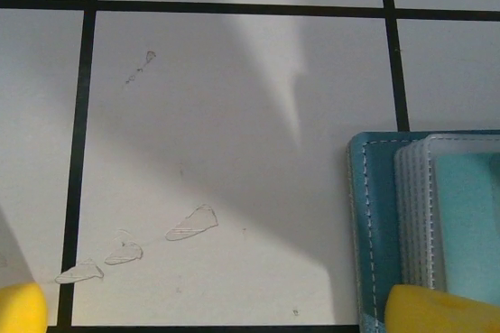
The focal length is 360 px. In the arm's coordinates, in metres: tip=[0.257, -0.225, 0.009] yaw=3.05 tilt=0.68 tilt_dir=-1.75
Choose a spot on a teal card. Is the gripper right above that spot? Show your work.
Teal card: pixel (467, 177)
Spot straight below the gripper: (214, 300)
Gap right in the image ≈ 0.067 m
Gap up in the image ≈ 0.032 m
Image right, in the arm's axes = (cos(yaw), sin(yaw)) = (cos(3.05), sin(3.05)) = (-0.996, 0.091)
Image up, in the arm's axes = (-sin(yaw), cos(yaw)) = (-0.091, -0.996)
Move = gap right × image right + gap up × image up = 0.067 × (-0.996, 0.091) + 0.032 × (-0.091, -0.996) = (-0.070, -0.026) m
New position = tip + move = (0.257, -0.225) + (-0.070, -0.026) = (0.187, -0.251) m
Distance to move = √((-0.070)² + (-0.026)²) = 0.075 m
Lined up (within 0.02 m)? 0.075 ≥ 0.02, so no
